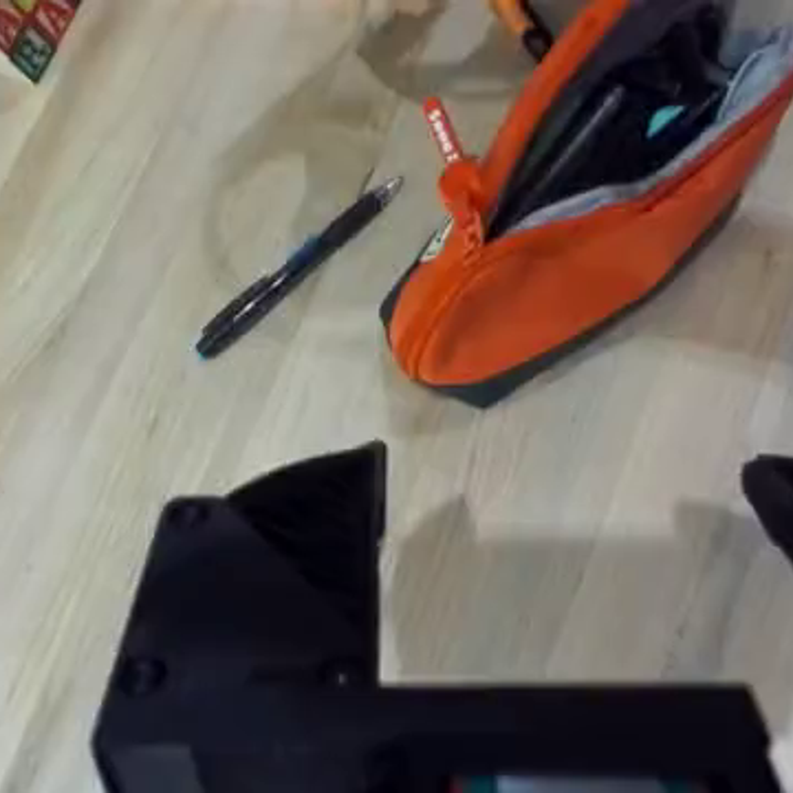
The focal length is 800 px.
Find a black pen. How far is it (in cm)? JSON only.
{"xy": [247, 309], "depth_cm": 43.4}
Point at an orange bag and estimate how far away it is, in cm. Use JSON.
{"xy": [512, 294], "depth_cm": 33.2}
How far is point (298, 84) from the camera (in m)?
0.473
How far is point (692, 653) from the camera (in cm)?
35.1
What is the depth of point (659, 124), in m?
0.378
